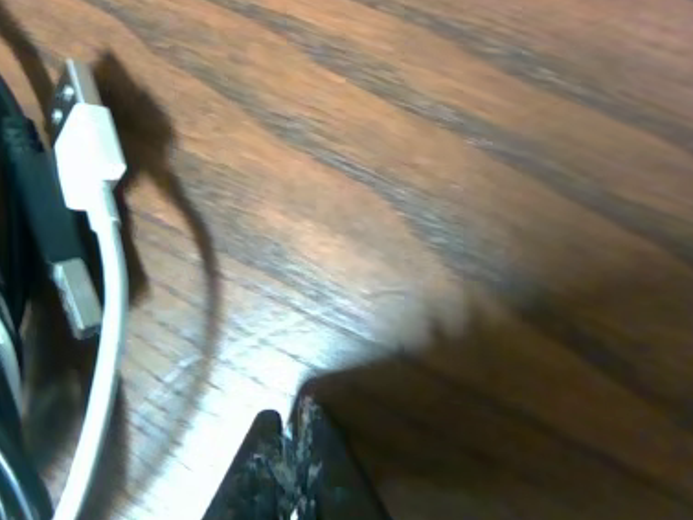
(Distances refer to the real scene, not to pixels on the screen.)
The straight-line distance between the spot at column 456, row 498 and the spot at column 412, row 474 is 0.007 m.
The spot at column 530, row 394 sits 0.089 m from the camera.
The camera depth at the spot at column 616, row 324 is 0.085 m.
